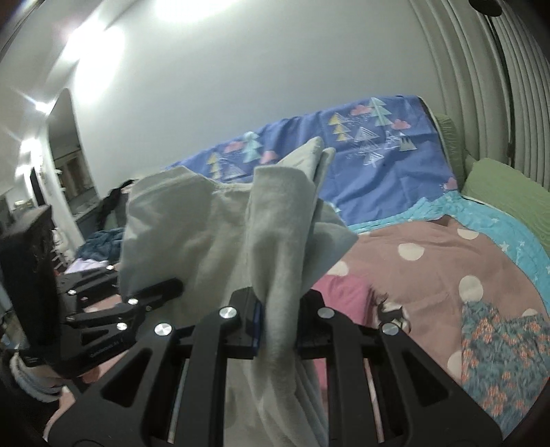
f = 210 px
- Looking at this photo, what's the depth of the spot at 444,155?
1. 41 centimeters
2. 106 centimeters
3. 65 centimeters
4. 25 centimeters
- 3.
- Do you think the spot at 239,68 or the spot at 342,210 is closer to the camera?
1. the spot at 342,210
2. the spot at 239,68
- 1.
- Please determine whether the spot at 404,206 is closer to the camera than the spot at 129,141.
1. No
2. Yes
- 2.
